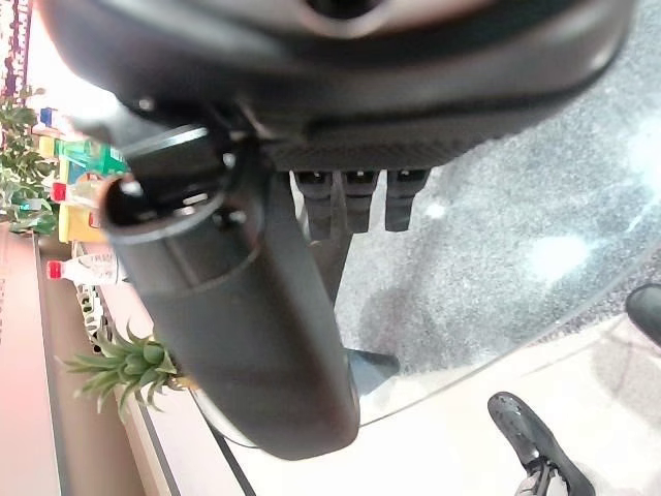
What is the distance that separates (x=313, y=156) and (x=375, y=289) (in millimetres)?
637

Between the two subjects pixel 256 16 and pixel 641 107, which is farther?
pixel 641 107

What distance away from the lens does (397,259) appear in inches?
25.26

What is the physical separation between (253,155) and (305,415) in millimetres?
63

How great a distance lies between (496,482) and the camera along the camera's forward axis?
52.7 cm

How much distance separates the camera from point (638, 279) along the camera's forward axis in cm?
39.7

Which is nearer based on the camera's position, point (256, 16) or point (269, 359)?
point (256, 16)

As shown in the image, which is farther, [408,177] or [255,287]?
[408,177]

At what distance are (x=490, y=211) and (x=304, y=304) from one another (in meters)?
0.530

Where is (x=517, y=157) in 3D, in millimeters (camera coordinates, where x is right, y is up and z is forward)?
(295, 156, 488)

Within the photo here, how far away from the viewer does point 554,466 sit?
17.62 inches

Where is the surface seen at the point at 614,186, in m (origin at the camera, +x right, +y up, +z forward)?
(0.377, 0.093, 0.411)

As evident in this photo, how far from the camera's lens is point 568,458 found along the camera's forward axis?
458mm

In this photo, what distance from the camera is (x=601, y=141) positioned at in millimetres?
419

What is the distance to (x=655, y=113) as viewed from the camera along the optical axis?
1.242 ft

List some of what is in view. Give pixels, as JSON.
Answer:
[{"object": "pineapple", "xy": [130, 366]}]

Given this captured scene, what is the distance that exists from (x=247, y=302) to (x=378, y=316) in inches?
25.21

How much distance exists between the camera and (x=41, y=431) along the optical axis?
1182 millimetres
